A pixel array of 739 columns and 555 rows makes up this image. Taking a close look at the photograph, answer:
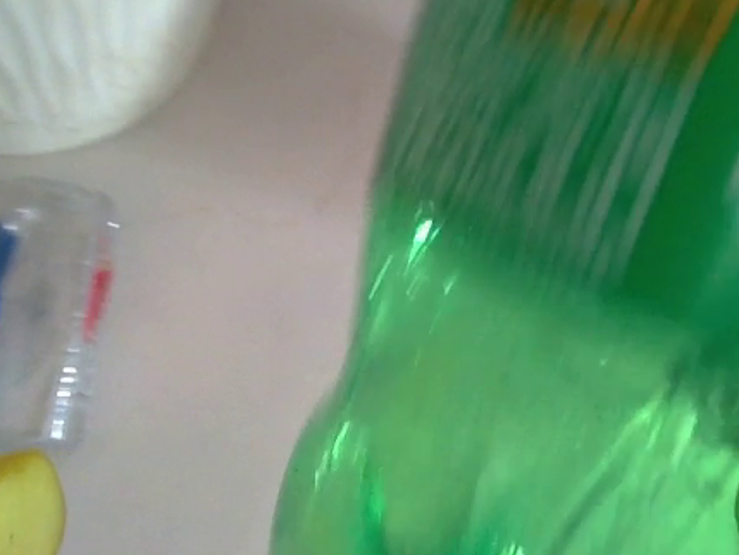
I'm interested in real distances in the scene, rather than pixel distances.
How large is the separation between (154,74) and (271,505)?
0.223 metres

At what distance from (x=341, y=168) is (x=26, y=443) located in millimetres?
215

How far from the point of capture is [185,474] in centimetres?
34.1

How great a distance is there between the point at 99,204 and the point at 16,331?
8.0 cm

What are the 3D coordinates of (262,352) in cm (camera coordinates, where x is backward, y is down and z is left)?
(-36.4, 3.9, 5.6)

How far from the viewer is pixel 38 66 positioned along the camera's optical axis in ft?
0.870

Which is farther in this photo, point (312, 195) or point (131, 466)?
point (312, 195)

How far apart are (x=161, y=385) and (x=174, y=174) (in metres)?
0.113

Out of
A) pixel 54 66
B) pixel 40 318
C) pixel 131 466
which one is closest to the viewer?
pixel 54 66

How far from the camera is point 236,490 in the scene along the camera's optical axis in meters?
0.346

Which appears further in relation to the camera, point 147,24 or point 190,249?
point 190,249

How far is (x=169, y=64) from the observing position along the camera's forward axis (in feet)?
1.113

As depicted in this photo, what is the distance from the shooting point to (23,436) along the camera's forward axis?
295mm

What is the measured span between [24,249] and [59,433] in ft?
0.305

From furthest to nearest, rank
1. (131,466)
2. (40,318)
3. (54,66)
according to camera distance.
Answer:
(131,466) > (40,318) > (54,66)

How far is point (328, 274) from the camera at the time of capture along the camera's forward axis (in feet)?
1.259

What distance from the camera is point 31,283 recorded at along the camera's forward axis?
1.052 feet

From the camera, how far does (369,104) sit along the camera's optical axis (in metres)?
0.415

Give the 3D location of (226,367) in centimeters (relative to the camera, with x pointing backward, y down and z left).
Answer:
(-35.8, 4.6, 7.4)

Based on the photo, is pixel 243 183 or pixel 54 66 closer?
pixel 54 66

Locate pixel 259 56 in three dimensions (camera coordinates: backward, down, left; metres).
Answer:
(-0.402, -0.133, 0.066)

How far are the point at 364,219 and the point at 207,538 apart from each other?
187 millimetres

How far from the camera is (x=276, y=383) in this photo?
363mm
